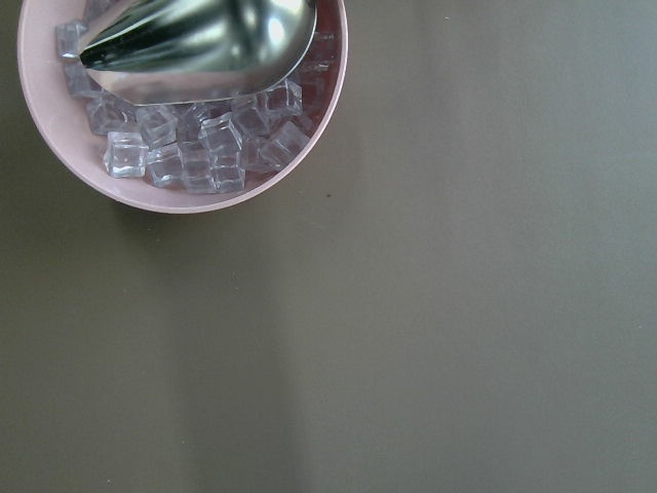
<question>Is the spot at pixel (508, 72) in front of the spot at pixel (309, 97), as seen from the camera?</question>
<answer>No.</answer>
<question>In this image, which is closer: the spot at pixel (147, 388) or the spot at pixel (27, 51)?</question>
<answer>spot at pixel (27, 51)</answer>
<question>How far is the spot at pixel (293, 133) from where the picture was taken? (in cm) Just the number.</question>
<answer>31.1</answer>
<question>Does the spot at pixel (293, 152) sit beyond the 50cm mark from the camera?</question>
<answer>No.</answer>
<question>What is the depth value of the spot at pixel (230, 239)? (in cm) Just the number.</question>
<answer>38.1</answer>
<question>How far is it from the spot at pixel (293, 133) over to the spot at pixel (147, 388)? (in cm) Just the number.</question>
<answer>24.1</answer>
